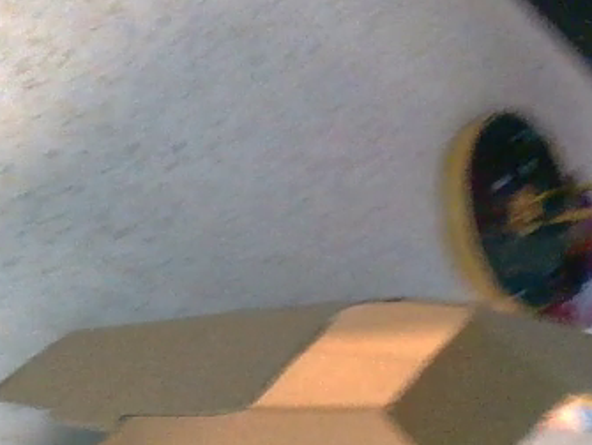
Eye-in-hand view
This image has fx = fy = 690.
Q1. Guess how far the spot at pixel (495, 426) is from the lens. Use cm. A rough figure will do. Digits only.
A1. 17

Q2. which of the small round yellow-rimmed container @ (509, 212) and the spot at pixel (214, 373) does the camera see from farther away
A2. small round yellow-rimmed container @ (509, 212)

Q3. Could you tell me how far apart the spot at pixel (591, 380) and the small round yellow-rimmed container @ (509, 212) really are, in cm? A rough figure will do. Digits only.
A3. 34

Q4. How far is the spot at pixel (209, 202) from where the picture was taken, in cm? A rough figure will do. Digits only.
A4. 37

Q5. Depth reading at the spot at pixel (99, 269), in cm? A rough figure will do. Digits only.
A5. 32

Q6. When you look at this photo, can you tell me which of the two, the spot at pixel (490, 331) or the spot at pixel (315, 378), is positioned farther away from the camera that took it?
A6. spot at pixel (315, 378)

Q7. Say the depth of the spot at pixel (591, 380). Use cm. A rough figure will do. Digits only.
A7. 18

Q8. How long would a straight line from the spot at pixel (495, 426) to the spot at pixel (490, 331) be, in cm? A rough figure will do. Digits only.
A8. 3

